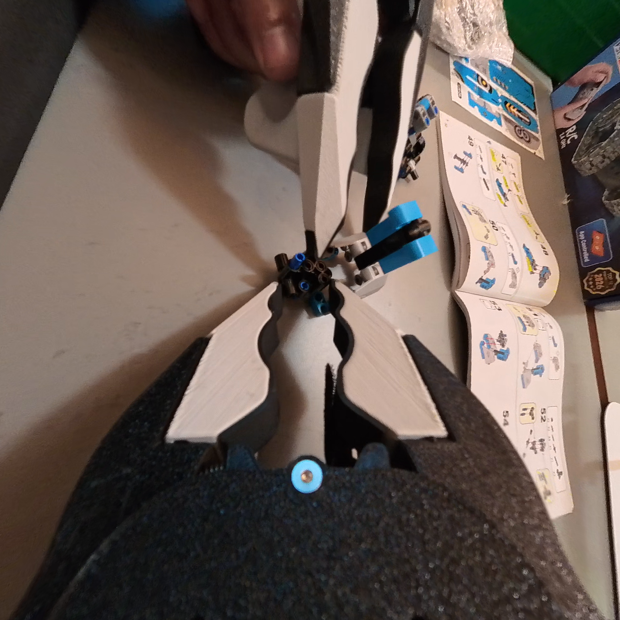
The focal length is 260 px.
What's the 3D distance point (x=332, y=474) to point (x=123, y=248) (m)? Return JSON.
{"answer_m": 0.137}
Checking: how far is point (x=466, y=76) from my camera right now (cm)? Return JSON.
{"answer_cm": 29.4}
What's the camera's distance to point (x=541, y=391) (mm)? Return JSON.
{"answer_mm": 231}
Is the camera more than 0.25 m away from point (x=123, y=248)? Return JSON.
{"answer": false}
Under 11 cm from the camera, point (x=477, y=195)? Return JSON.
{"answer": false}
